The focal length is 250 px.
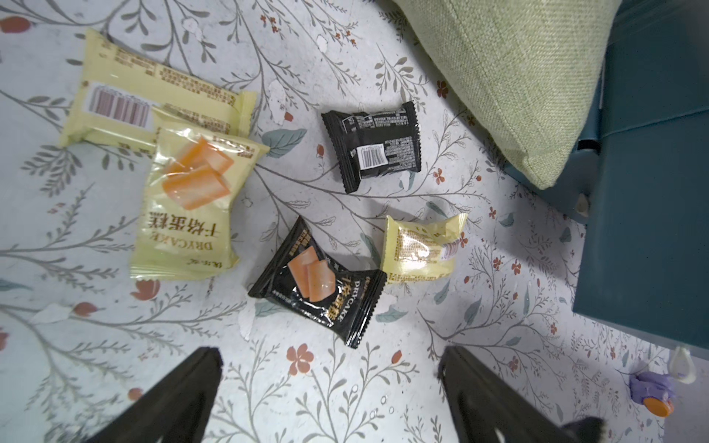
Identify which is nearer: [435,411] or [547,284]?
[435,411]

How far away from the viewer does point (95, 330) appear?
11.8cm

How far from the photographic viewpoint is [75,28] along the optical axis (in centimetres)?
12.0

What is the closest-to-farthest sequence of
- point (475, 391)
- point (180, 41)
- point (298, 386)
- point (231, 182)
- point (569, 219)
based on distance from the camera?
point (475, 391) < point (231, 182) < point (180, 41) < point (298, 386) < point (569, 219)

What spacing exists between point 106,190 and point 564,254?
47.1 centimetres

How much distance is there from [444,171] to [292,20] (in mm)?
167

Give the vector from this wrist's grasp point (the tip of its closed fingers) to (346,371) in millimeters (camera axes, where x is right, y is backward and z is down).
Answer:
(7, -81, 51)

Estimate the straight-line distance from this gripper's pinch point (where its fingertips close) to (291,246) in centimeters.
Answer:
6.8

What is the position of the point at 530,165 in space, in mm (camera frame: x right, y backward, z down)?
(161, -205, -42)

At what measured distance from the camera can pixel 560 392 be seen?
30.8 centimetres

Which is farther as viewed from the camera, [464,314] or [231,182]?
[464,314]

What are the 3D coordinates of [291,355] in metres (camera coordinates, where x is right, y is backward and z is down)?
(-0.029, -0.159, 0.082)

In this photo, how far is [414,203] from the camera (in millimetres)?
213

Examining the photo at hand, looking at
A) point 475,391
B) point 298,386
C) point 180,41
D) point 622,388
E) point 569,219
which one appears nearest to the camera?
point 475,391

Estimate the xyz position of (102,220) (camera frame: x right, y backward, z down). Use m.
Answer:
(-0.115, -0.122, 0.001)

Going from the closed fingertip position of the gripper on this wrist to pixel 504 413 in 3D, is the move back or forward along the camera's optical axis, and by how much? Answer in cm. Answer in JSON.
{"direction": "back", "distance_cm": 2.8}

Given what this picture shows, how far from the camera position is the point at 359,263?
7.32 inches

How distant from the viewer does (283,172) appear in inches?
6.39

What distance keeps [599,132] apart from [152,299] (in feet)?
1.099

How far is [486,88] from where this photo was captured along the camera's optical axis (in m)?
0.171

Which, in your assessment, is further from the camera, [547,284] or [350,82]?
[547,284]

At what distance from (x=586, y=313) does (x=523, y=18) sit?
0.188 meters

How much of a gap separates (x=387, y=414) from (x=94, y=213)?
0.222 metres

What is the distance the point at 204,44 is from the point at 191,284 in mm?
130

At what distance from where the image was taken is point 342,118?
0.554ft

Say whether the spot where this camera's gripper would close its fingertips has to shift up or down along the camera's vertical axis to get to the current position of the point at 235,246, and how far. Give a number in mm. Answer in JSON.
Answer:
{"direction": "up", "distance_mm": 36}

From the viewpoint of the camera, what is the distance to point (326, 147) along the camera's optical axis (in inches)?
6.99
